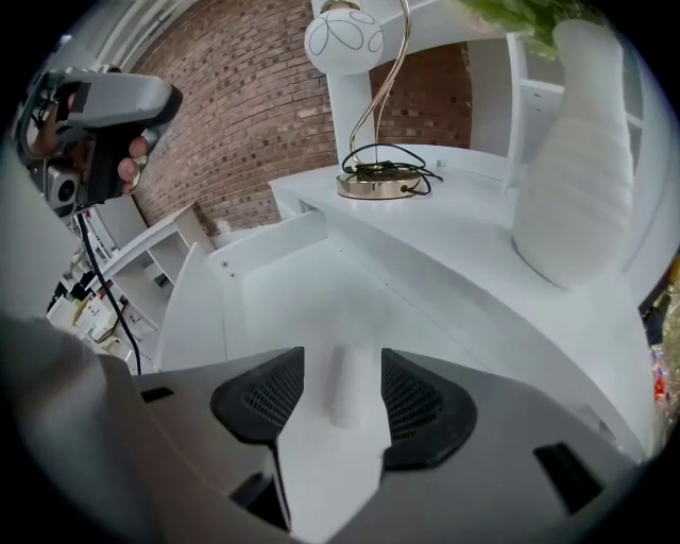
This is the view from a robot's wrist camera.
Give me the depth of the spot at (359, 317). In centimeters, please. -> 23 centimeters
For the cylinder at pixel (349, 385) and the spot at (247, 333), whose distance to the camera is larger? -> the spot at (247, 333)
